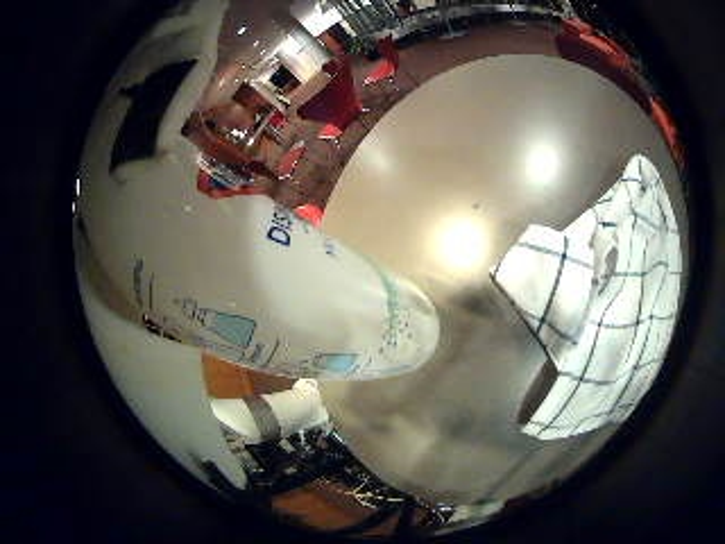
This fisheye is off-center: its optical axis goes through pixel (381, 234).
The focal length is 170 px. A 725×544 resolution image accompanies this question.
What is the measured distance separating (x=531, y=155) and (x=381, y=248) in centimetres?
23.8

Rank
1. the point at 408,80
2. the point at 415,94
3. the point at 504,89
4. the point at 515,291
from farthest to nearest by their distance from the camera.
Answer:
1. the point at 408,80
2. the point at 415,94
3. the point at 504,89
4. the point at 515,291

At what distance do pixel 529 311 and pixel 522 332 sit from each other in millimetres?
35

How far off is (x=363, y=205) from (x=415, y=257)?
0.13 m

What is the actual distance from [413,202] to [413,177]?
0.140 ft

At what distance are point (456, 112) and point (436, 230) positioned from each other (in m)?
0.22

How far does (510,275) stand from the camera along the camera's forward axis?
0.406 feet

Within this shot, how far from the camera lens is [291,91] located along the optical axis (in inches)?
151.05

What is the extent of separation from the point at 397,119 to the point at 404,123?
3.0 centimetres

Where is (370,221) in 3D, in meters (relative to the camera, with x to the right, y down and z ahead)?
(-0.020, -0.008, 0.259)

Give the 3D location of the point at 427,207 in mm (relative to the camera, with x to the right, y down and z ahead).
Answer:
(56, -25, 219)

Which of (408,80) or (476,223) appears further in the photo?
(408,80)

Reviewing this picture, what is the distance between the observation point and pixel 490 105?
22.2 cm

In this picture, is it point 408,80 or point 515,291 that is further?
point 408,80

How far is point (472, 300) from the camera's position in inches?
6.09

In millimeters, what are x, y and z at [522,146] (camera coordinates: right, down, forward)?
(187, -108, 177)

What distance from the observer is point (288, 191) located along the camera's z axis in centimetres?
214.0

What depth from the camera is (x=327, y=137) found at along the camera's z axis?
1.18 m

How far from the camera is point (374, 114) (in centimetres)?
182.3

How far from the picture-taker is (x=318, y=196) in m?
1.75

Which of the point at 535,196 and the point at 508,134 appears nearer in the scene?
the point at 535,196

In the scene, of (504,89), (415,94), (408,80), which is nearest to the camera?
(504,89)

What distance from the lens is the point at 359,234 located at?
0.26 meters
